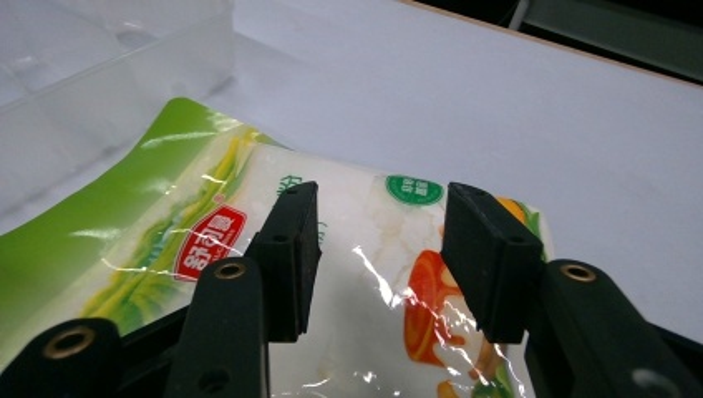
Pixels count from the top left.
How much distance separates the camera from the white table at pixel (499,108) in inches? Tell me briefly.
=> Roughly 11 inches.
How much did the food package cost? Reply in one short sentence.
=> I can't tell its price from the photo.
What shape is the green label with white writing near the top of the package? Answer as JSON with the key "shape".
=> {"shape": "oval"}
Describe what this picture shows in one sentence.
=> A black two-fingered gripper is held over a shiny green and white food package on a white table, with a clear plastic container at the upper left.
